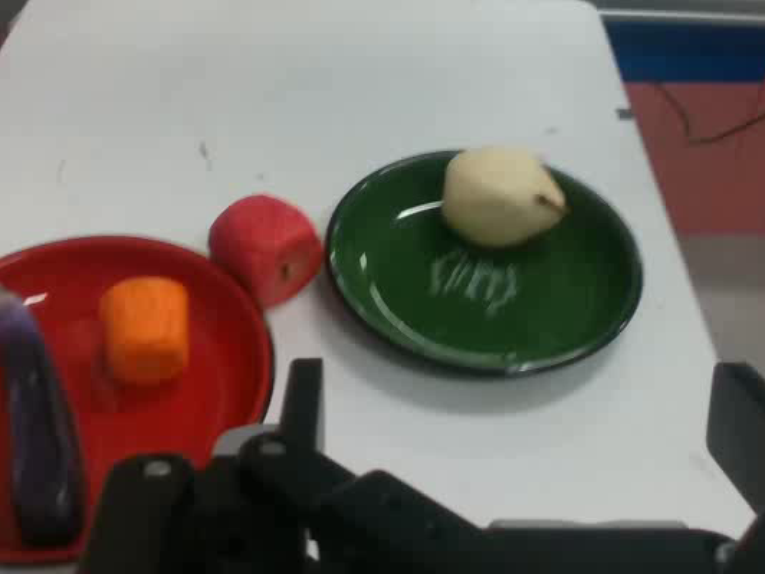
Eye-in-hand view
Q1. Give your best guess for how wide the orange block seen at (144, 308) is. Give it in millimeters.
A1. 49 millimeters

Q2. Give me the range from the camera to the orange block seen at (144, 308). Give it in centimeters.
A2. 53.0 centimeters

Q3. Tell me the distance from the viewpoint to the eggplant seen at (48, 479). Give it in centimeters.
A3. 45.7 centimeters

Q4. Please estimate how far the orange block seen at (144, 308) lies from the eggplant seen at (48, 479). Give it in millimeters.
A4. 114 millimeters

